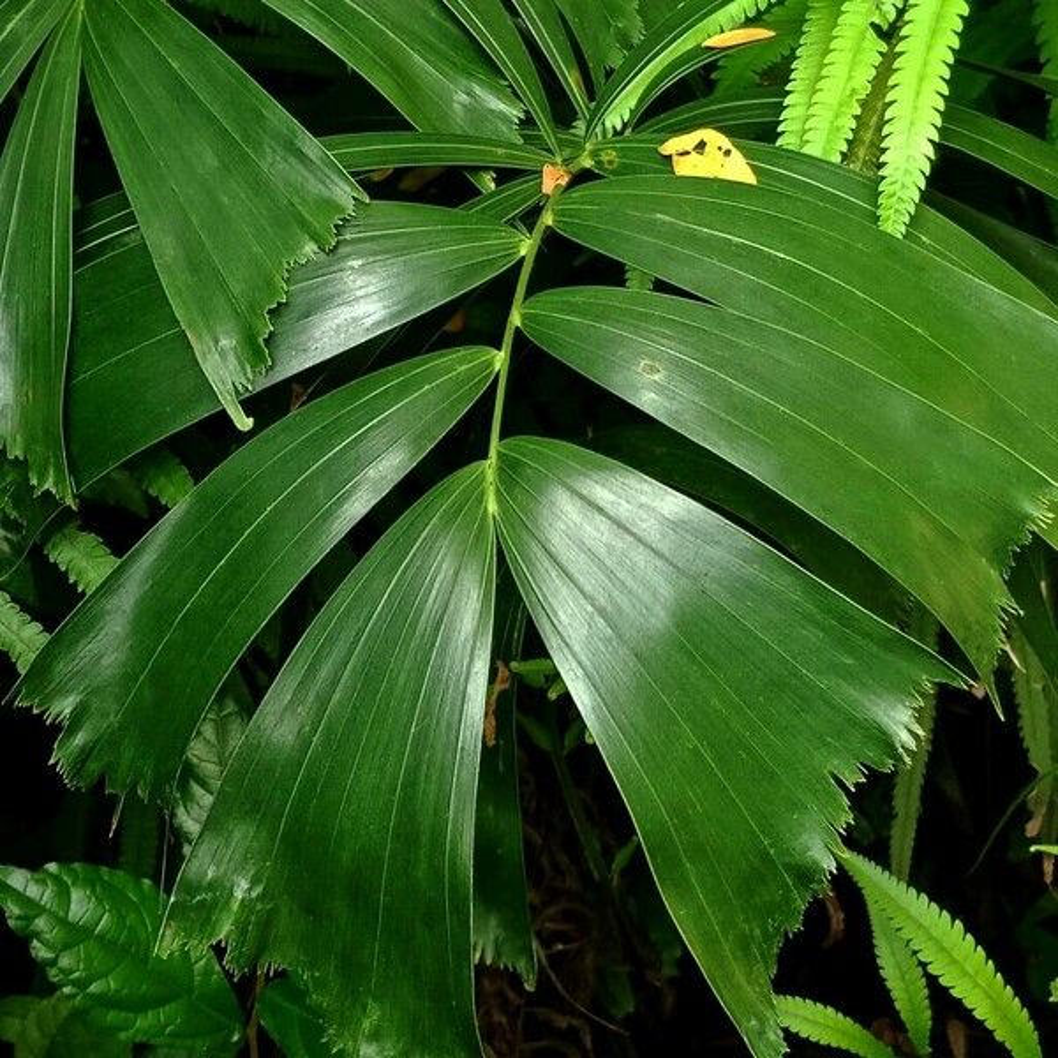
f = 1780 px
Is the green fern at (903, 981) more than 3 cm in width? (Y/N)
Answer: N
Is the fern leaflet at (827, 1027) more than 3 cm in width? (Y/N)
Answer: N
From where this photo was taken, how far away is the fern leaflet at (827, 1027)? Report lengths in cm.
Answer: Its depth is about 89.2 cm.
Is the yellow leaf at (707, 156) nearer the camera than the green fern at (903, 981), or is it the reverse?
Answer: The yellow leaf is closer to the camera.
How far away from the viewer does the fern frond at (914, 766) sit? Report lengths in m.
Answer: Somewhere near 0.863 m.
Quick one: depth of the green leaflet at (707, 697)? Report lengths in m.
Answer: It's about 0.647 m away.
